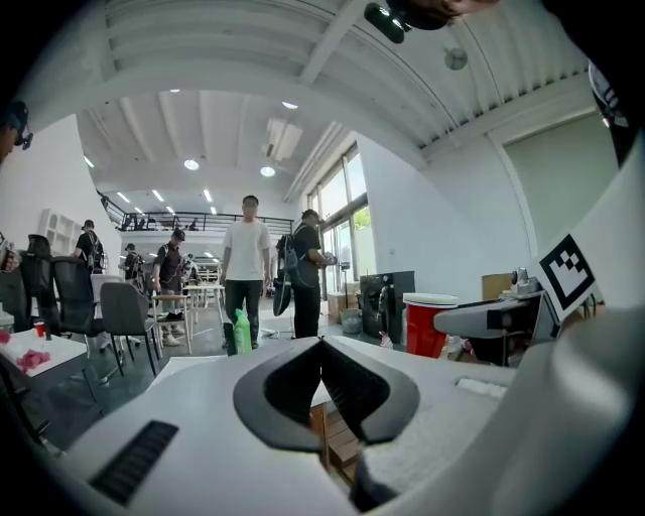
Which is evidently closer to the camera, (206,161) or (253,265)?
(253,265)

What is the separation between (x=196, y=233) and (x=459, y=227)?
733.8cm

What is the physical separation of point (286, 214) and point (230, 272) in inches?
224.42

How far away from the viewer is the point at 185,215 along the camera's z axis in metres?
4.796

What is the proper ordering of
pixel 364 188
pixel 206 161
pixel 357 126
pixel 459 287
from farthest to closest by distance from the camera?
pixel 206 161 → pixel 364 188 → pixel 459 287 → pixel 357 126

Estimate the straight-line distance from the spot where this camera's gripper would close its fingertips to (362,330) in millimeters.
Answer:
2338

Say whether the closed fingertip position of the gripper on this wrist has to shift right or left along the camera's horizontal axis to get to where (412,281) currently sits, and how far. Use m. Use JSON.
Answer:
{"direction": "right", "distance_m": 1.180}

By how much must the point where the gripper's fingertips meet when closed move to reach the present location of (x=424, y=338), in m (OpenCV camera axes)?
(0.110, 0.038, 0.033)

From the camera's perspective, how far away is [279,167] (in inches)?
207.76

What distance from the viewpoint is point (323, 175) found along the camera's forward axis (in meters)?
5.019

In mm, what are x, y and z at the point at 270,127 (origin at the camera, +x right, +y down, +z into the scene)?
(-1488, -3811, 3484)

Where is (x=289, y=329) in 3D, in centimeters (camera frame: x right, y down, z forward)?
(-53.8, 119.0, 238.7)

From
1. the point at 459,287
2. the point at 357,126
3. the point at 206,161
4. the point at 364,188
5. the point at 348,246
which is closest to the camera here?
the point at 357,126

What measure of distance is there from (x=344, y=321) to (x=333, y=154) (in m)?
4.480

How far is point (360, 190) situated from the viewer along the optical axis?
11.733ft

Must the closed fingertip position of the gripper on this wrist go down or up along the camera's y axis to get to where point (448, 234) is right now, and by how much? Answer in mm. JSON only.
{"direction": "up", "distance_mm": 375}

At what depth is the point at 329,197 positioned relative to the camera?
16.176 feet

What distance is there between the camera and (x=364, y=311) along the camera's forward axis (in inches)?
81.04

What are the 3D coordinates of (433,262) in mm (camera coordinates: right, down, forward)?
(1588, 60, 1872)

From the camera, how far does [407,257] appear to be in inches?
88.38

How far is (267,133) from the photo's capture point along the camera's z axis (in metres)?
3.702

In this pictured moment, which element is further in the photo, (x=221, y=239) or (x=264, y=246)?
(x=221, y=239)

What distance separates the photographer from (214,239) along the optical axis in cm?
512.1

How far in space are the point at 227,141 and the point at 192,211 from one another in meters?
3.068

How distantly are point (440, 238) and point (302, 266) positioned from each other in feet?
6.186

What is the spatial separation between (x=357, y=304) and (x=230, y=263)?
2321 millimetres

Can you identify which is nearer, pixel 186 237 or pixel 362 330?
pixel 362 330
